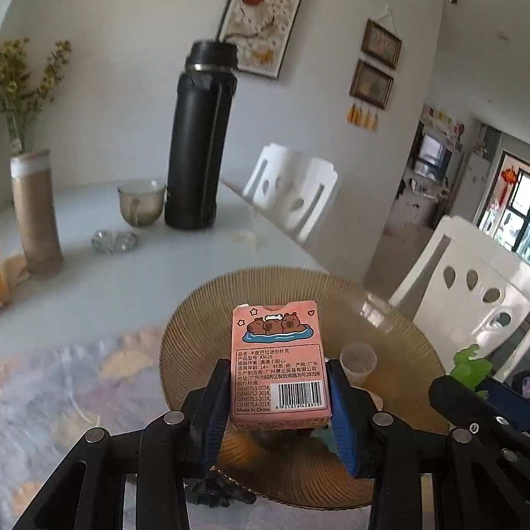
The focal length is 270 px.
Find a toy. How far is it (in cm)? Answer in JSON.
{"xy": [468, 365], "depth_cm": 12.3}
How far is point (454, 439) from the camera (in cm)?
6.1
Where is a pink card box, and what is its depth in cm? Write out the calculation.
Pixel: (274, 350)
Edge pixels: (231, 370), (324, 363)
Size in the image = √((324 − 231)² + (370 − 363)²) = 93 px
Real size ≈ 3.9 cm
Distance from the camera = focal length × real size / size in the image = 270 × 3.9 / 93 = 11.3 cm
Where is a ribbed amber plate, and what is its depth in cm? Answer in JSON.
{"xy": [208, 319], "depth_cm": 26.7}
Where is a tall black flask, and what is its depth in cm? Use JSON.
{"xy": [199, 145], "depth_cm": 41.4}
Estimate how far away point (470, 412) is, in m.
0.091
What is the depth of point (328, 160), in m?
1.117
